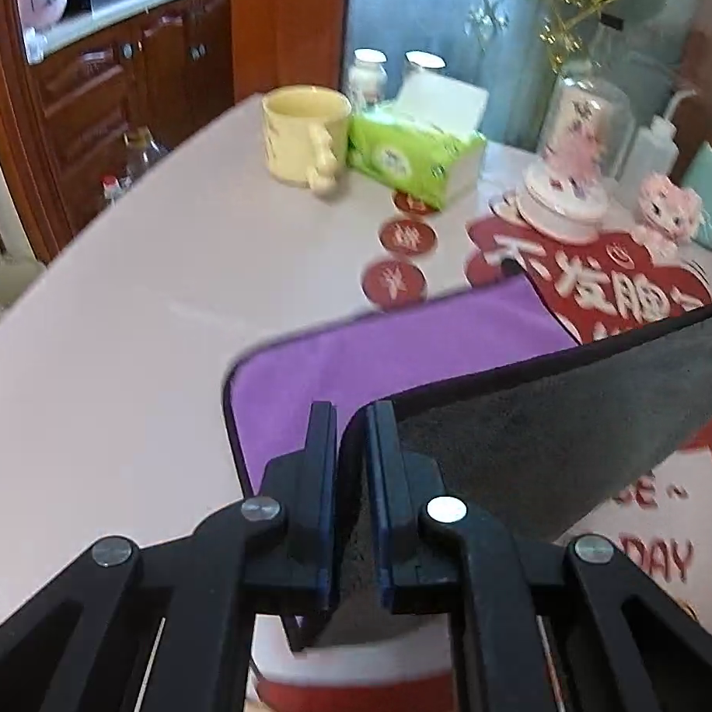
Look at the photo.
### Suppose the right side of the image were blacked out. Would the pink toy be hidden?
Yes

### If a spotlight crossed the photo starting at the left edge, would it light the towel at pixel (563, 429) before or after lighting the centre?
After

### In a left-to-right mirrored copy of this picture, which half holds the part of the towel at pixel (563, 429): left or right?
Left

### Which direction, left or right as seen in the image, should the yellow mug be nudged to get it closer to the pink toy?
Right

